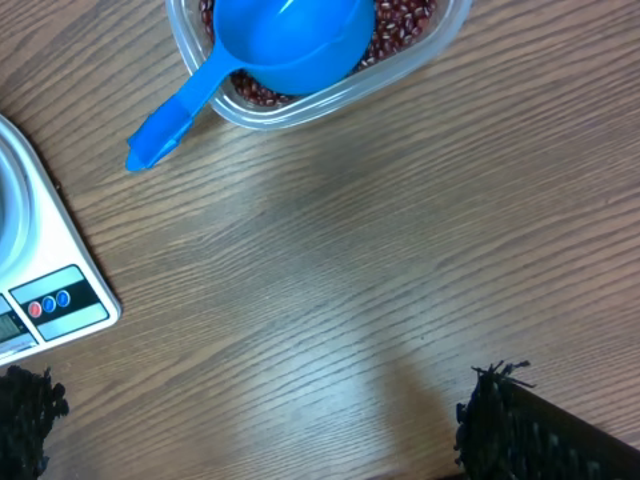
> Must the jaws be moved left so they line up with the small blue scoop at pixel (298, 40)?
Nope.
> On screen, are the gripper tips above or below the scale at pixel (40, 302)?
The gripper tips appear below the scale at pixel (40, 302) in the frame.
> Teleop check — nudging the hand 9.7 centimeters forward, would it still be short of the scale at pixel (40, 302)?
Yep.
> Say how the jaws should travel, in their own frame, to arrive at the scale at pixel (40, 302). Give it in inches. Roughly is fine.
The gripper should go 7 inches left, 5 inches down and 9 inches forward.
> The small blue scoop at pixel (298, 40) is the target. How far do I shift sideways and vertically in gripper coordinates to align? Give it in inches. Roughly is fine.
1 inch right, then 3 inches up.
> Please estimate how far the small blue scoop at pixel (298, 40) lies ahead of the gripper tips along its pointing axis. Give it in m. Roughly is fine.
0.19 meters.
